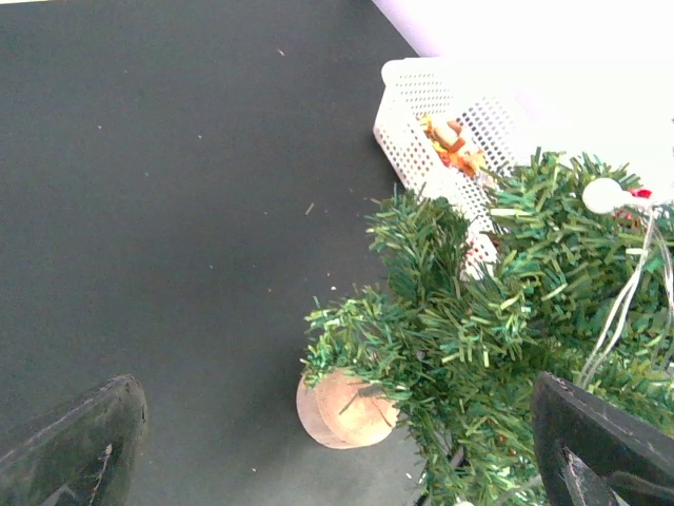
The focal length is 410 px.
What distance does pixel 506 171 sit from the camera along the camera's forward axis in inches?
27.62

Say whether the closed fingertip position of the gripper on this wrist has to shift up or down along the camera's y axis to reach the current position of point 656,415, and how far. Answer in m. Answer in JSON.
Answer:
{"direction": "down", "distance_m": 0.034}

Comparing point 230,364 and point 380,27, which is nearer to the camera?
point 230,364

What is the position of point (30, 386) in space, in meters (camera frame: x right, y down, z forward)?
(-0.249, 0.105, 0.331)

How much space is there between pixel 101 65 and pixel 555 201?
518mm

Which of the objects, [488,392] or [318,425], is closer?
[488,392]

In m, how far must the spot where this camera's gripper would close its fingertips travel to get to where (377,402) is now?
0.329

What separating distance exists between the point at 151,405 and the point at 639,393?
35.7cm

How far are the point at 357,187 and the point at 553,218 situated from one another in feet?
1.343

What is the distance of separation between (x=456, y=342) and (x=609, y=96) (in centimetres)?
71.1

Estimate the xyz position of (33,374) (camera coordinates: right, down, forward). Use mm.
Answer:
(-249, 97, 335)

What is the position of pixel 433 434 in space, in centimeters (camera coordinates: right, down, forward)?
(6.5, 12.3, 28.5)

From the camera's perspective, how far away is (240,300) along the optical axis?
44.0 cm

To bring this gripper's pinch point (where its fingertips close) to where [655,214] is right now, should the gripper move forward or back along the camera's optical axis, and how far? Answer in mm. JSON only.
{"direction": "forward", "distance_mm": 68}

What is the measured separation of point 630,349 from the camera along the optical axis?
18.7cm

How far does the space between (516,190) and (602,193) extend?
1.42 inches

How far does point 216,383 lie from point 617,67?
2.541 feet

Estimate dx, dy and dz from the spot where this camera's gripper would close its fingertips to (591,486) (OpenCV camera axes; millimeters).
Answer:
(48, 11, -17)

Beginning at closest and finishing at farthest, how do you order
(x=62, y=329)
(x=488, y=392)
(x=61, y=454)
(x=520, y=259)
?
(x=61, y=454) → (x=520, y=259) → (x=488, y=392) → (x=62, y=329)

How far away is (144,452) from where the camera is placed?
34.7 cm

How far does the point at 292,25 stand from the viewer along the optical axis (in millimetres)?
672

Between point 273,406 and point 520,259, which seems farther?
point 273,406

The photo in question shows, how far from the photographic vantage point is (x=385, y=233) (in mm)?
242

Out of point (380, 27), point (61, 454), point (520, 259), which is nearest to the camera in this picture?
point (61, 454)

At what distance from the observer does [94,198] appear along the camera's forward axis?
0.415 meters

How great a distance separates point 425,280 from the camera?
265 mm

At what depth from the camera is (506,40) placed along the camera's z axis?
0.765 metres
